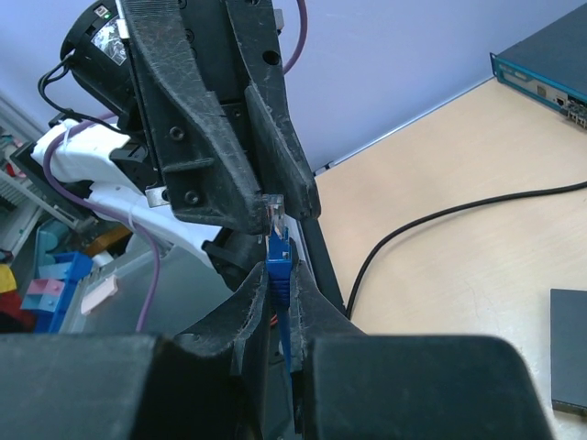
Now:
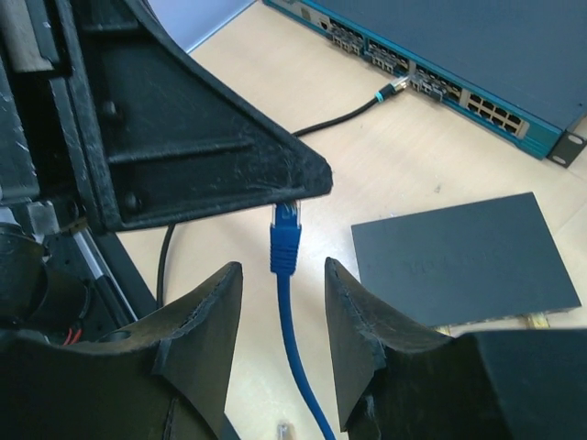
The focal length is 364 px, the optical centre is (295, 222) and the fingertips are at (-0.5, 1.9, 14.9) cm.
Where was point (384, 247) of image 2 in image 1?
[584, 318]
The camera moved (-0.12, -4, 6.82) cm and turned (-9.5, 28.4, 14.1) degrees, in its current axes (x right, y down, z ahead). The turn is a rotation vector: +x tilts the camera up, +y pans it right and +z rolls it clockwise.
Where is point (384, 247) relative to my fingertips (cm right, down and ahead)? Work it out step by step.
Same point in image 1: (584, 318)
Lens distortion: small
Without the rotation = (584, 318) rotated by (9.5, -28.4, -14.1) degrees = (363, 205)
Disparity in y = 205 − 247 = -42 px
Pixels from centre = 205 − 222 = -17 px
Depth = (focal length × move down − pixels from centre × move ahead) ÷ disparity = (364 × (-4) − (-17) × 6.82) ÷ (-42) = (-1456 − (-115.94)) ÷ (-42) = -1340.06 ÷ (-42) = 31.9 cm
Right of the camera = (x − centre x) × depth ÷ focal length = (384 − 295) × 31.9 ÷ 364 = 7.8 cm
Down from the camera = (y − centre y) × depth ÷ focal length = (247 − 222) × 31.9 ÷ 364 = 2.2 cm
Offset = (right, down, depth) − fingertips = (7.8, 2.2, 31.9) − (-0.5, 1.9, 14.9) = (8.3, 0.3, 17.0) cm
If I closed now, would that point be between the fingertips? no
